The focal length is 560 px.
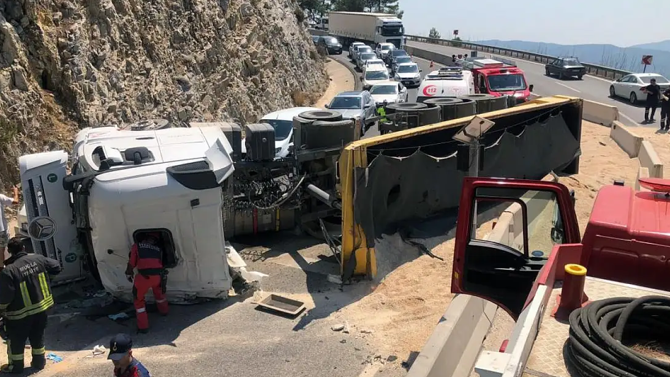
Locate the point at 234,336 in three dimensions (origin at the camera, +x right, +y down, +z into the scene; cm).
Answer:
(-120, 177, 671)

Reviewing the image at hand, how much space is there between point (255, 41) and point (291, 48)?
587 cm

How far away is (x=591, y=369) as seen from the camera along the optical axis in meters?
2.90

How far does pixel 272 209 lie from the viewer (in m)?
9.42

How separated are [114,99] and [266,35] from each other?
11679 mm

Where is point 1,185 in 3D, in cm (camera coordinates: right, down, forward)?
(-640, -6, 1077)

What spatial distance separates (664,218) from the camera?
4.15m

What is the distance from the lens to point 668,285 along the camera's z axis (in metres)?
3.98

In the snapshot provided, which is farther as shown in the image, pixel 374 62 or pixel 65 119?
pixel 374 62

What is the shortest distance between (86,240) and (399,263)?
4.50 m

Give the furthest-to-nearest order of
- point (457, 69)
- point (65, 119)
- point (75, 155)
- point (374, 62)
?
point (374, 62) > point (457, 69) > point (65, 119) > point (75, 155)

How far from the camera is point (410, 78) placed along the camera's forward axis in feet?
110

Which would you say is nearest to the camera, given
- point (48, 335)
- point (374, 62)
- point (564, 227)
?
point (564, 227)

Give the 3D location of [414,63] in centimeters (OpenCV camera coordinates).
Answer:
(513, -807, 3625)

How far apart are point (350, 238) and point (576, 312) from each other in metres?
4.73

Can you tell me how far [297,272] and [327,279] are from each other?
24.6 inches

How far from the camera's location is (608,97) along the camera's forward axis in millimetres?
28180

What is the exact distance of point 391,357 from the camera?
6.22 meters

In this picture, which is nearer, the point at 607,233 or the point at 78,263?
the point at 607,233

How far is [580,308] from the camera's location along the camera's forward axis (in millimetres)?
3433

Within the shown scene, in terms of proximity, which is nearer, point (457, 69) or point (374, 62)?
point (457, 69)

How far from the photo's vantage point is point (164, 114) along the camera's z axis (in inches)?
661

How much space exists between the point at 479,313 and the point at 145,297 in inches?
169
